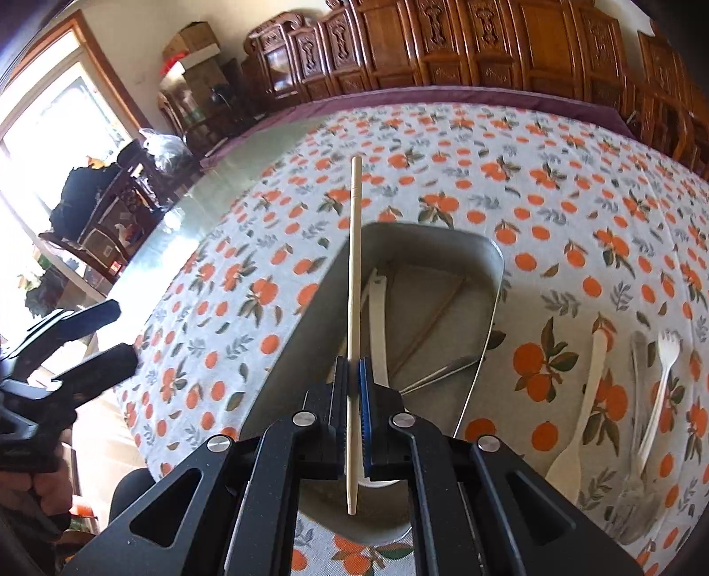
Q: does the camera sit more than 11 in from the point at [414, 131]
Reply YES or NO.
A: YES
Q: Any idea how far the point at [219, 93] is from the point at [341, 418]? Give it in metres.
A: 1.89 m
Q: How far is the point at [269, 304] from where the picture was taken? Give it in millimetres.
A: 286 mm
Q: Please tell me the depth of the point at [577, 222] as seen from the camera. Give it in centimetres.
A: 21 cm
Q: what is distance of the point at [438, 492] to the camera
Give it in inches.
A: 2 in
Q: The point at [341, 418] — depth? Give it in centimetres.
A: 8 cm
